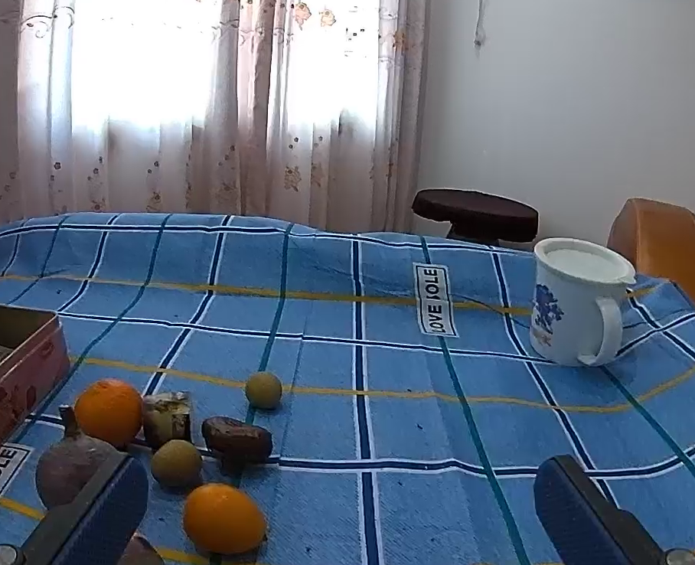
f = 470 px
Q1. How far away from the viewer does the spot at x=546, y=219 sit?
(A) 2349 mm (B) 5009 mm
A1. A

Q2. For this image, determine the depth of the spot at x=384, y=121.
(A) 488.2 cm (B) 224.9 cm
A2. B

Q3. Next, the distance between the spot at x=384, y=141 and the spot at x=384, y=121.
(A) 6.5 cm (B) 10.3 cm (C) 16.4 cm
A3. B

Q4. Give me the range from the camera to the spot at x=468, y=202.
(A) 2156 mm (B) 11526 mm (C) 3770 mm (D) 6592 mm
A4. A

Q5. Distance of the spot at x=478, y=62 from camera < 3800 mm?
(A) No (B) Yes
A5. B

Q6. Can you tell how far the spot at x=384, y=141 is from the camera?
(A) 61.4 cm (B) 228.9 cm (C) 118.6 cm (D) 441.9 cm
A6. B

